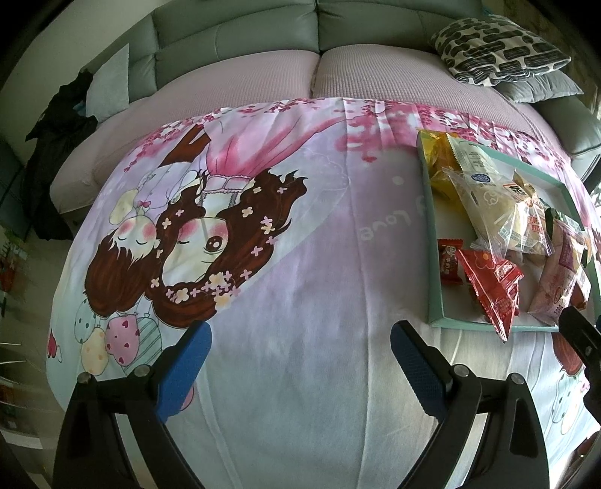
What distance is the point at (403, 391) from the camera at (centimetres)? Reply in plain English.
In camera coordinates, the point at (403, 391) has a depth of 14.2 cm.
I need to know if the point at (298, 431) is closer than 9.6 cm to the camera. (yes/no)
no
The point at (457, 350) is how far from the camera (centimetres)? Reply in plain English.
The distance between the lens and the point at (457, 350) is 14.6 cm.
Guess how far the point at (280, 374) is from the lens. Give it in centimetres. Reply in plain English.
The point at (280, 374) sits 16.3 cm from the camera.
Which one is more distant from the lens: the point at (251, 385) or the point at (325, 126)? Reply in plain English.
Of the pair the point at (251, 385) and the point at (325, 126), the one farther out is the point at (325, 126).
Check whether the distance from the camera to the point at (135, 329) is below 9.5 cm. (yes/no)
no
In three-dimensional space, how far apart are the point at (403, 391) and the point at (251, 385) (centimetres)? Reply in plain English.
The distance from the point at (403, 391) to the point at (251, 385) is 12.0 cm.
